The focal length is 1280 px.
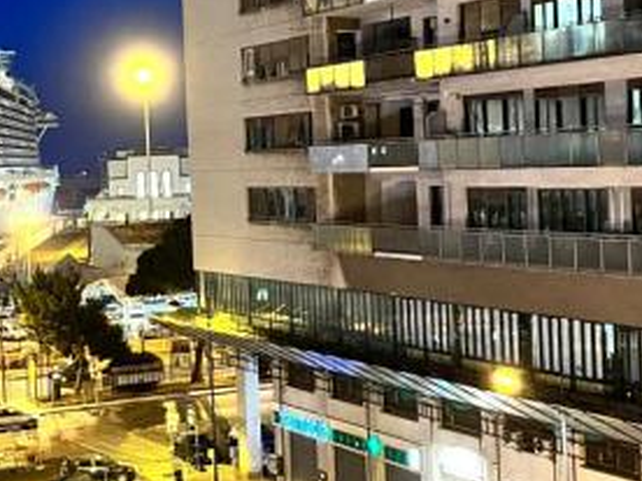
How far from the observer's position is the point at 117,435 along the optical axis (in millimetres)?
53017

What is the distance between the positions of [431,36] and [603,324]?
34.7ft

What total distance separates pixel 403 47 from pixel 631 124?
9.84 m

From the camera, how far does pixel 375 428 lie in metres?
38.3

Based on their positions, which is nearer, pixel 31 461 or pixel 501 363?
pixel 501 363

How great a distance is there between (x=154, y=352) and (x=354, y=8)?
40547 millimetres

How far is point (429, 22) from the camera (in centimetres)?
3641

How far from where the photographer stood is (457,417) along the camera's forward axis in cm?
3516

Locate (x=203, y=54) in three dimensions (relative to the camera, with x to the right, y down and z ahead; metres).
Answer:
(-4.17, -6.62, 45.19)

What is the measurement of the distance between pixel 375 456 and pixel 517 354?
720cm

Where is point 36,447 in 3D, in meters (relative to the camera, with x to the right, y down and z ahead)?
(-11.30, 8.23, 50.56)

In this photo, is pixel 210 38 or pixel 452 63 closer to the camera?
pixel 452 63

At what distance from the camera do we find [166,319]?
47.5 metres

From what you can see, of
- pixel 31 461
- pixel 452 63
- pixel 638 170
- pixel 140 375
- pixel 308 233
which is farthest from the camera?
pixel 140 375

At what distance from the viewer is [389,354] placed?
37.7 metres

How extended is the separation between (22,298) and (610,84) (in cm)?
4060

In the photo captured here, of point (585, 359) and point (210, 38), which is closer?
point (585, 359)

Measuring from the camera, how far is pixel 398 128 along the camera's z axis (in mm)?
37965

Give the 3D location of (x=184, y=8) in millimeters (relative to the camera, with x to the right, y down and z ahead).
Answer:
(-4923, -8438, 45974)

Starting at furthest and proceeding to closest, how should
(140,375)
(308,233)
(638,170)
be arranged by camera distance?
(140,375), (308,233), (638,170)

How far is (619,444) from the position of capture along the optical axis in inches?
1164

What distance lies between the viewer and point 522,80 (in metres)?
31.2

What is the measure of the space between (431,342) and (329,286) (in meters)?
4.79
